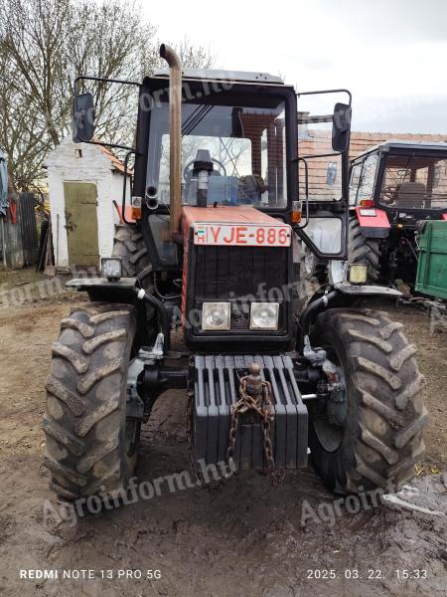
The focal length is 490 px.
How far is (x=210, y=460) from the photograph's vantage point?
2479 mm

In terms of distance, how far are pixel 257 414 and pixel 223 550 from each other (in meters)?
0.81

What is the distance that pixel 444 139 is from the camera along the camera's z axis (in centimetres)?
1507

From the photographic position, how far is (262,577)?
2.46 meters

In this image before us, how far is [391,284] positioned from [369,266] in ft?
2.51

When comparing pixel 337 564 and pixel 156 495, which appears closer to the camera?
pixel 337 564

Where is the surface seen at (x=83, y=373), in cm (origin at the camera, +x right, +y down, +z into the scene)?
(-73, 39, 259)

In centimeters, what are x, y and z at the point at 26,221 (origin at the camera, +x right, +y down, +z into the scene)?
(-542, -211, 1350)

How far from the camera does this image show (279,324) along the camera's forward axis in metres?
2.82

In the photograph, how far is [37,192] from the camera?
15.6m

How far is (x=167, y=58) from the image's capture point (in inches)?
114

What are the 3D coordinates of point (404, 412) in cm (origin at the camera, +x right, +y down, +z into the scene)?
(99, 62, 268)

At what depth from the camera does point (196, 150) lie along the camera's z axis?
153 inches

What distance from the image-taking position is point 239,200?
12.4 feet

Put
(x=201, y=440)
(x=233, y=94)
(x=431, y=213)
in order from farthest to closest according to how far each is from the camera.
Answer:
(x=431, y=213) → (x=233, y=94) → (x=201, y=440)

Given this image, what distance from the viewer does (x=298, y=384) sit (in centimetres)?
306

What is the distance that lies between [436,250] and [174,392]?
4371mm

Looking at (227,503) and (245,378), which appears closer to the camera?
(245,378)

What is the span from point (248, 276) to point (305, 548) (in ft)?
4.98

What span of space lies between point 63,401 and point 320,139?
6862 millimetres

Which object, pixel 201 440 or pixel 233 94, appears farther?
pixel 233 94

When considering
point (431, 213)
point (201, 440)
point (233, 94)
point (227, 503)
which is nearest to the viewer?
point (201, 440)

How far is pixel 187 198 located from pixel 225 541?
236cm
